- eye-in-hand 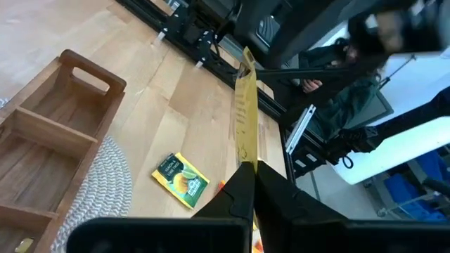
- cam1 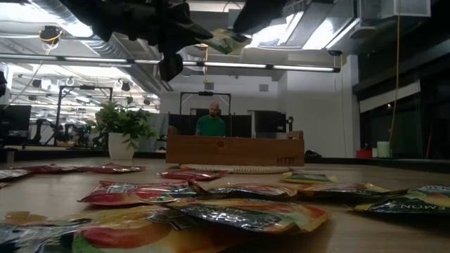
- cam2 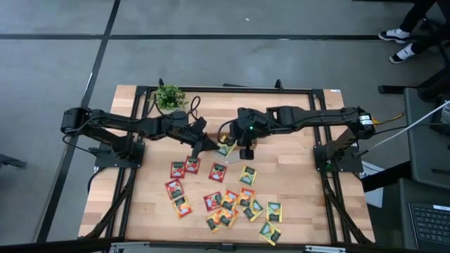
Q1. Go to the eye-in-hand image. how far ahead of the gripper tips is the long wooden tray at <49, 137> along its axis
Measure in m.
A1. 0.10 m.

